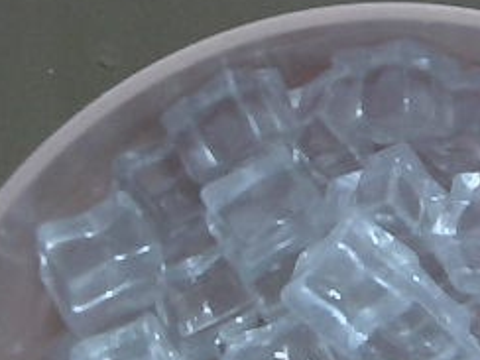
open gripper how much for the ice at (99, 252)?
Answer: 2.8 centimeters
